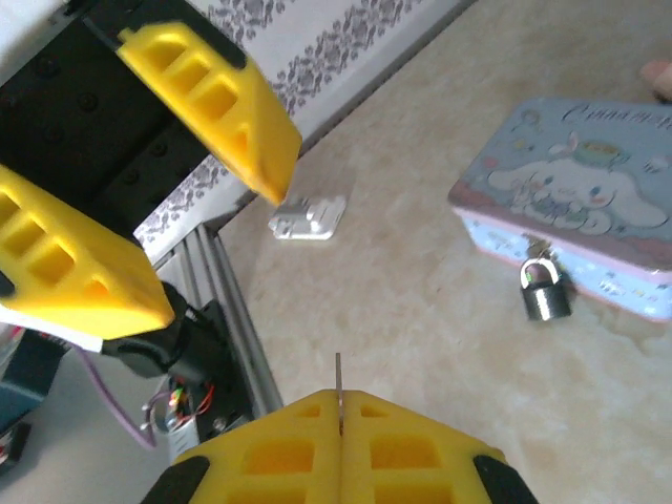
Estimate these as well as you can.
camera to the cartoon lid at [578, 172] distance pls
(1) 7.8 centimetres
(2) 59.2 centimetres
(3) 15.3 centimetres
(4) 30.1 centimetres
(4)
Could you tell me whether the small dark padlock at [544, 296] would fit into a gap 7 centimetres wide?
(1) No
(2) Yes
(2)
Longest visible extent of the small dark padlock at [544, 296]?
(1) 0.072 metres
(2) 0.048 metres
(2)
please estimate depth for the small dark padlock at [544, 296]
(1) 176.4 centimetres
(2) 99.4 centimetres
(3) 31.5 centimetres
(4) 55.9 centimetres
(3)
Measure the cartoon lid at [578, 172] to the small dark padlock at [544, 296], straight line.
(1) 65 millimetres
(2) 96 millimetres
(2)
